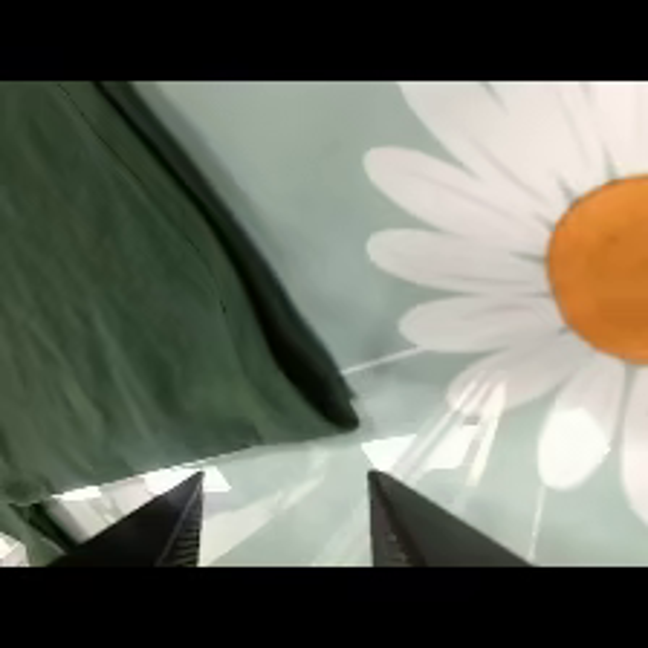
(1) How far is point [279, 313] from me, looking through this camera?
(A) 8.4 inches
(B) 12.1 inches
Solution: A
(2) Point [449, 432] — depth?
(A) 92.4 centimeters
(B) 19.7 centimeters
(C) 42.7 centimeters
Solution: B
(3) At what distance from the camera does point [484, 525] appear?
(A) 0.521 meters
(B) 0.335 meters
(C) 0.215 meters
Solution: C
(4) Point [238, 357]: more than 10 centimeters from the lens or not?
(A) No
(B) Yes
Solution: B
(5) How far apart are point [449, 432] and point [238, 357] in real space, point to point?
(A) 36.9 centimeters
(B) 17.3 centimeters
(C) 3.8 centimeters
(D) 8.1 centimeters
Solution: D
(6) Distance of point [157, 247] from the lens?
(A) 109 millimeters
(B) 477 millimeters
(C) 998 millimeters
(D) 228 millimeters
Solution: D
